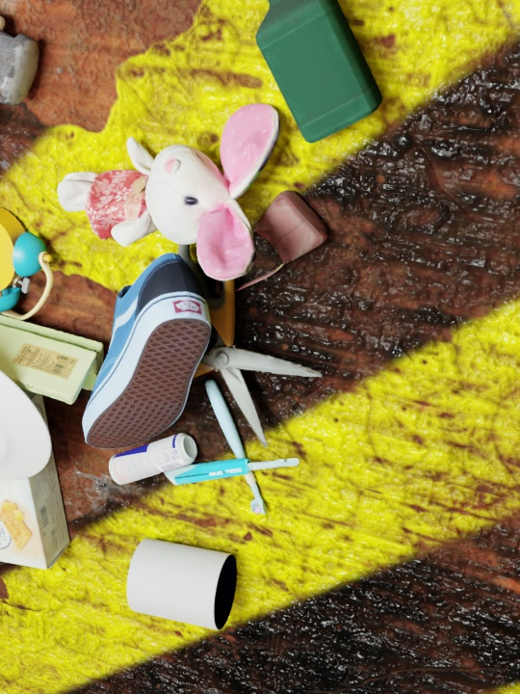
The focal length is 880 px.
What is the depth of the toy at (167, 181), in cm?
74.7
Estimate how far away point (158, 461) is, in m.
0.90
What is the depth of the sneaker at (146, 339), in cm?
82.5
